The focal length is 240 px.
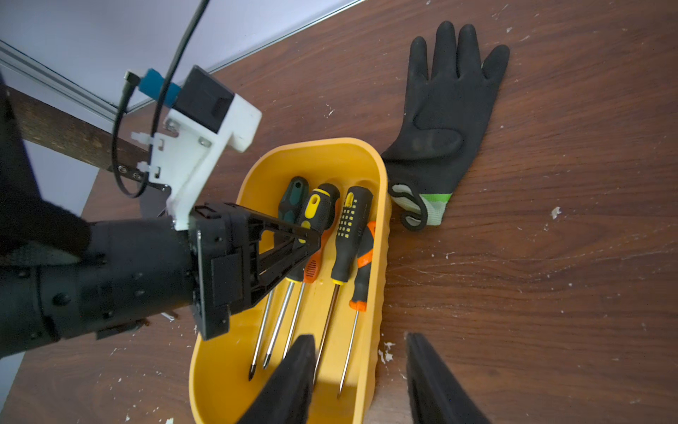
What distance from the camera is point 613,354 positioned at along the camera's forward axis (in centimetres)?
16.1

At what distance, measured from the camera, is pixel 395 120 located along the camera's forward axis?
0.29 m

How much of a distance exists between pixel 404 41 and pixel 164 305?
0.38 meters

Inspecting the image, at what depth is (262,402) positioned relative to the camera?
60mm

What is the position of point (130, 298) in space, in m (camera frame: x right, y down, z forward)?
(-0.118, 0.042, 0.127)

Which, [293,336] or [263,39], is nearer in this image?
[293,336]

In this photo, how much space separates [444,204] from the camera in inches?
9.07

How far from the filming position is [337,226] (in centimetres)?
27.0

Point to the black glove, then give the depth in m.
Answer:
(444,121), 0.251 m

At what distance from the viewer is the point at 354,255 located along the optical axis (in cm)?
24.0

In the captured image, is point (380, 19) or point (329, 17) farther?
point (329, 17)

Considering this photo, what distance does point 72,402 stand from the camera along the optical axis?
1.213 feet

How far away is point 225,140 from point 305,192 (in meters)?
0.13

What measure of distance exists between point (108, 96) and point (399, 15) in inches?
30.35

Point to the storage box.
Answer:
[323, 154]

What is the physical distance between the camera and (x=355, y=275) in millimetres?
246

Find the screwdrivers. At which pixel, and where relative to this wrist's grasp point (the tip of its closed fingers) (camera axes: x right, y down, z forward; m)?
(348, 228), offset (-0.006, -0.037, 0.143)

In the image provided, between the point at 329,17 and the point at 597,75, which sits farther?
the point at 329,17

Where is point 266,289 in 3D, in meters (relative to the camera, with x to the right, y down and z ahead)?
(-0.062, 0.052, 0.174)

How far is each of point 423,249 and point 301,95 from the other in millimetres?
302
